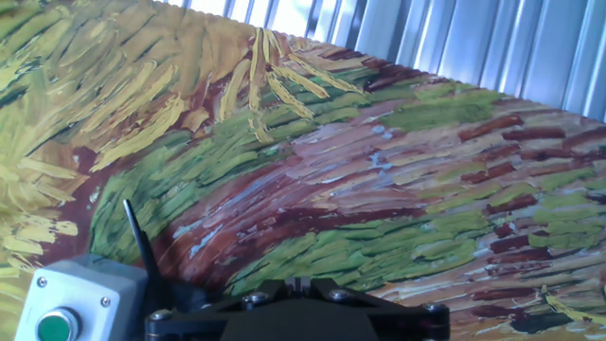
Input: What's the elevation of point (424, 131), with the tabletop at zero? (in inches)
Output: 0.0 in.
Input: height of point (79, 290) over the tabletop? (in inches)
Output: 2.7 in.
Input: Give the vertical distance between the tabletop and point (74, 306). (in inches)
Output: 2.7 in.
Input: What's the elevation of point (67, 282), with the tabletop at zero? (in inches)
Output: 2.7 in.
